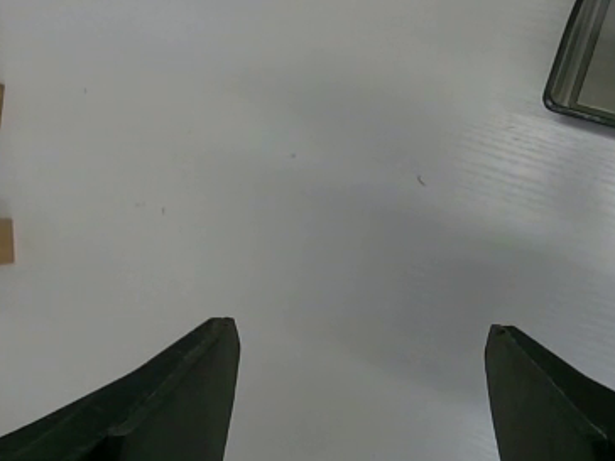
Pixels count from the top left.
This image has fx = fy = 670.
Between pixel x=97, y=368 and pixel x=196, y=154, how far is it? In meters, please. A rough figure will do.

About 0.16 meters, straight-line.

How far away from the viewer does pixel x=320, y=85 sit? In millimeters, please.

Roughly 369 millimeters.

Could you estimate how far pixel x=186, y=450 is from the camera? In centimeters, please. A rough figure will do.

Somewhere near 11 centimeters.

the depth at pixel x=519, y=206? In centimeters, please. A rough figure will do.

It's about 33 centimeters away.

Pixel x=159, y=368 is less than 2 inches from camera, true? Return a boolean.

false

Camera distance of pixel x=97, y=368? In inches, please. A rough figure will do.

The depth is 17 inches.

